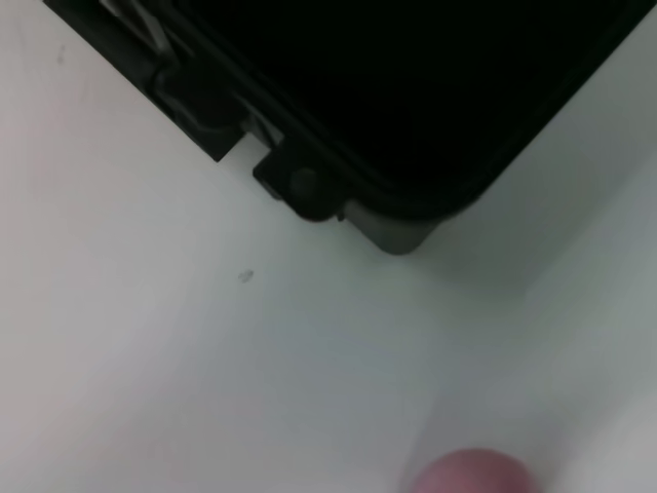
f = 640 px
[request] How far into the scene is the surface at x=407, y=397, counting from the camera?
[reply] Around 0.220 m.
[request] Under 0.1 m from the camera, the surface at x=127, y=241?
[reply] No.
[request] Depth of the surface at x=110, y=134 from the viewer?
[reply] Around 0.245 m.
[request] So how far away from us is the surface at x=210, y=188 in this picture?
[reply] Around 0.236 m.
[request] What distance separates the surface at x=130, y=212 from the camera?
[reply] Around 0.237 m.
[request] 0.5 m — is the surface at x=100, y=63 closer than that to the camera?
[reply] Yes.
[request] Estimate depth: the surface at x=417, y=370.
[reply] Around 0.221 m.
